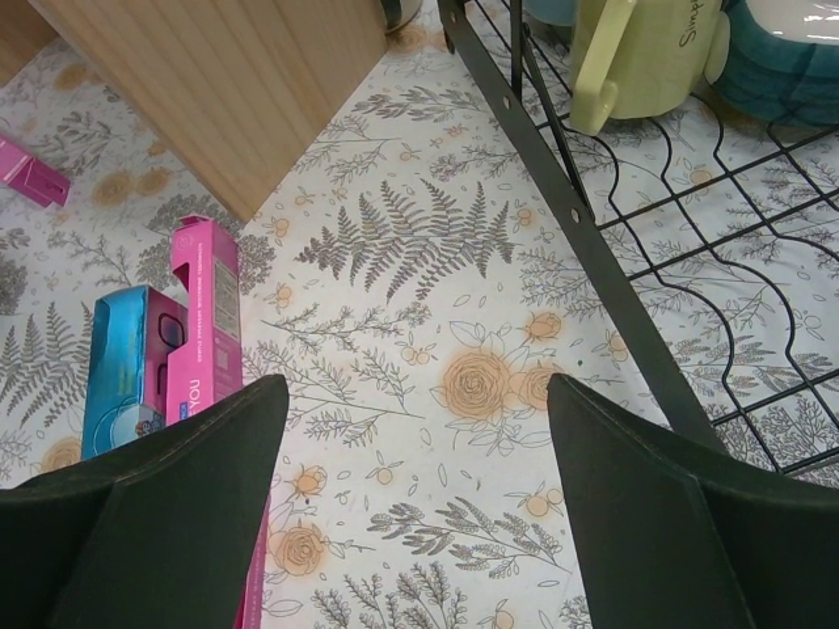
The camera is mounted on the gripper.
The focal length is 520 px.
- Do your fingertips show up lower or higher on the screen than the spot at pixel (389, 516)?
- higher
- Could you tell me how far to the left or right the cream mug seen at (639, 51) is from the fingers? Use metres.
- 0.124 m to the right
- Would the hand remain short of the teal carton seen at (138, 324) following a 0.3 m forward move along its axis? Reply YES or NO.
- NO
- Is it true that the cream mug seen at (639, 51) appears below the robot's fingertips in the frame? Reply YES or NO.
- NO
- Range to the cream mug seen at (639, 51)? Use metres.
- 0.287 m
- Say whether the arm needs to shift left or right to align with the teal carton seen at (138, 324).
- left
